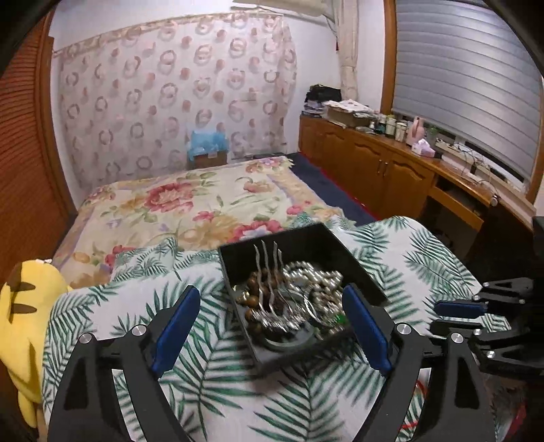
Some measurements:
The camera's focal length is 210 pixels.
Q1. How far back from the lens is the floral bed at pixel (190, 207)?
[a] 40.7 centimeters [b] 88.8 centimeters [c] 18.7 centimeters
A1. b

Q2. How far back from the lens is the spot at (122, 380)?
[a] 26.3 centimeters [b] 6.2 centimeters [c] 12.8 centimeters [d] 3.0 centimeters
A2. c

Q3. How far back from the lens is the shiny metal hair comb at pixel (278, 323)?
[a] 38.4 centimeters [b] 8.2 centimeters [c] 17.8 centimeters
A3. c

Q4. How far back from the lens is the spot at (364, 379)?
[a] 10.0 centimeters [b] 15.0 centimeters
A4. b

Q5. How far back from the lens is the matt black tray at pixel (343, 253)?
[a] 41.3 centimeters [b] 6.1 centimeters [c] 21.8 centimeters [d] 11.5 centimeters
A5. c

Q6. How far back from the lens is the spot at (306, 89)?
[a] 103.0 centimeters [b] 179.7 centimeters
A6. b

